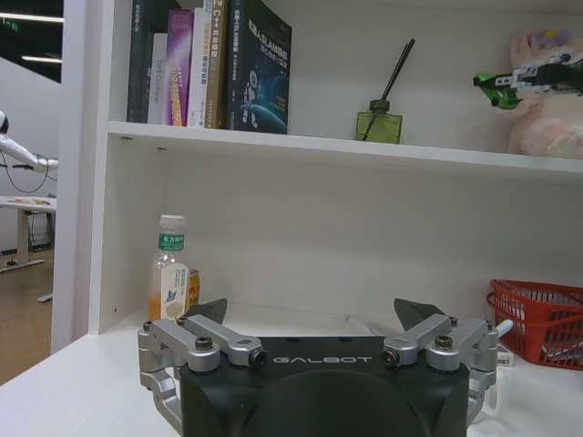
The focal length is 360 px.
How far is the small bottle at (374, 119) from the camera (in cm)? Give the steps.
Real size ≈ 8.7 cm
Endpoints: (357, 118), (402, 122)
Apparent size = sqrt((402 - 357)^2 + (122 - 118)^2) = 45 px
Distance = focal length * real size / apparent size = 360 * 8.7 / 45 = 69.6 cm
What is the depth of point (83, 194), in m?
0.804
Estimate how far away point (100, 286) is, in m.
0.566
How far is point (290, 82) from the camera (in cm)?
74.6
